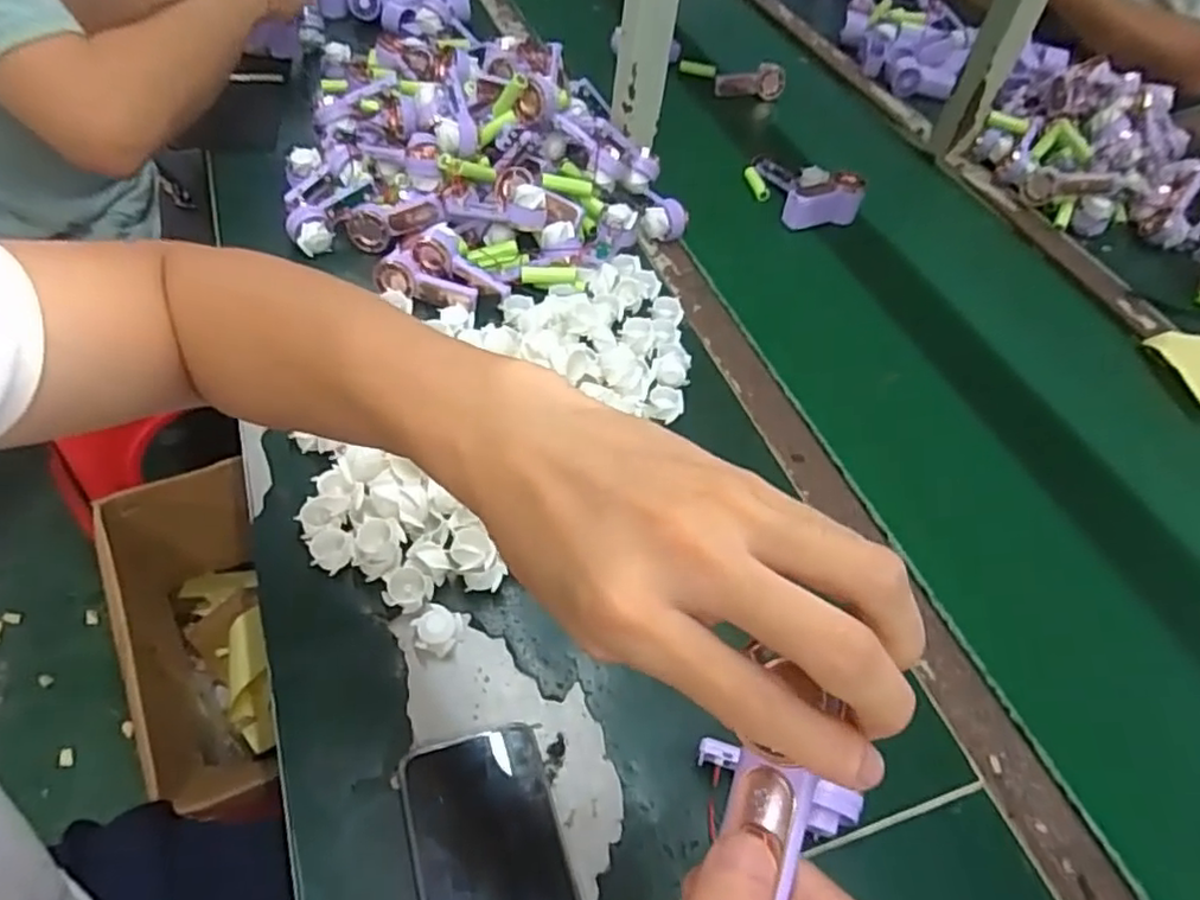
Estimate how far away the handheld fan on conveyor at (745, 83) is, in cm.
98.8
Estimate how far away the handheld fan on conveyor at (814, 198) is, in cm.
83.3
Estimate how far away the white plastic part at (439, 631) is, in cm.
48.4
